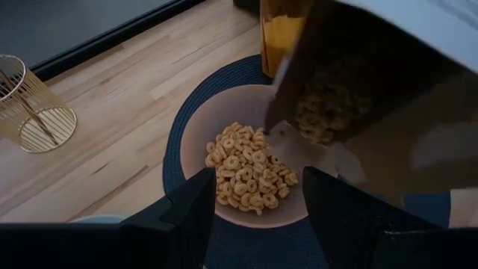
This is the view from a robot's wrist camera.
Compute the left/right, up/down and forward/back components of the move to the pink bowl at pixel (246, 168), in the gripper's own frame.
0.4 cm left, 7.6 cm down, 15.6 cm forward
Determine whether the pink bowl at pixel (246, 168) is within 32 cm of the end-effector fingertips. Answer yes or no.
yes
